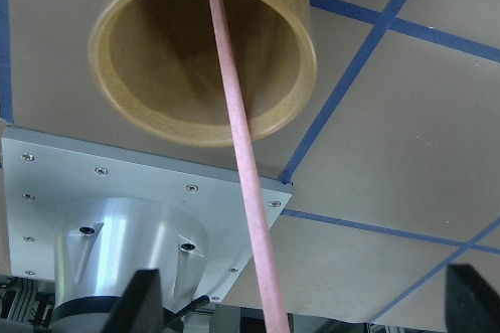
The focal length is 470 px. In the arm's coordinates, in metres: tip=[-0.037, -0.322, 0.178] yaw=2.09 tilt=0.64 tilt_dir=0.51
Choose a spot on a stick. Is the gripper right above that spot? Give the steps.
Stick: pixel (244, 169)
Spot straight below the gripper: (285, 7)
Offset right in the image ≈ -0.020 m
Offset up in the image ≈ 0.022 m, ignoring height (the point only appears below the landing spot because of the viewpoint)
Image right, in the arm's axes = (cos(yaw), sin(yaw)) = (cos(2.09), sin(2.09)) = (-0.496, 0.868)
Image up, in the arm's axes = (-sin(yaw), cos(yaw)) = (-0.868, -0.496)
Move = offset right · image right + offset up · image up = -0.020 · (-0.496, 0.868) + 0.022 · (-0.868, -0.496) = (-0.009, -0.028) m
Target = tip + move = (-0.037, -0.322) + (-0.009, -0.028) = (-0.046, -0.350) m
Length of the move = √((-0.009)² + (-0.028)²) = 0.029 m
Lined up (within 0.02 m)? 0.029 ≥ 0.02, so no
